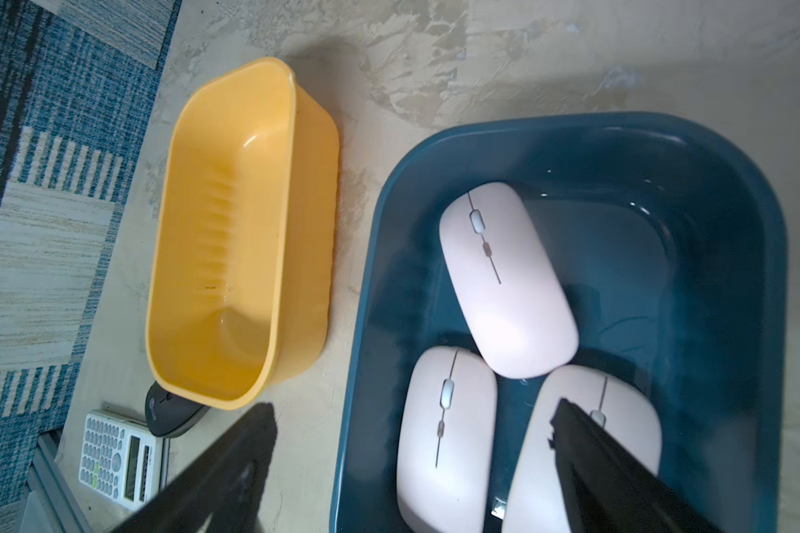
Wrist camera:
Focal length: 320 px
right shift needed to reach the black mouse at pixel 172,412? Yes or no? No
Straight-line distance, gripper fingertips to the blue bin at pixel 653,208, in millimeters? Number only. 169
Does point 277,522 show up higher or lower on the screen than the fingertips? Lower
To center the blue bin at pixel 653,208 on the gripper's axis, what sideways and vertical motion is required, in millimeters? right: 131, up: 30
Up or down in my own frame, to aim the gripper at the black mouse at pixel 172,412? down
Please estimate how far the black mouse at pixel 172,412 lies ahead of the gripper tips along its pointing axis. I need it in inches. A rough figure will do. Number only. 6
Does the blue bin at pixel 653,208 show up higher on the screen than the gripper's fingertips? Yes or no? Yes
